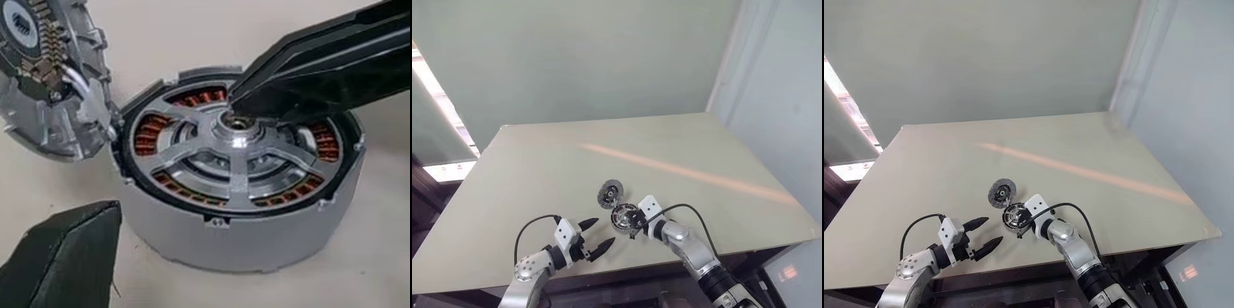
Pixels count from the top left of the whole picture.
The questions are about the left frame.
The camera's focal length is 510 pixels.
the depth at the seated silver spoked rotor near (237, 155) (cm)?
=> 16.6
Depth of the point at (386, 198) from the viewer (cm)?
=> 19.2
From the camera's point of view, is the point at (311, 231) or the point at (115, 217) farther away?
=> point at (311, 231)
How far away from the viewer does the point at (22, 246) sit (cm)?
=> 7.9
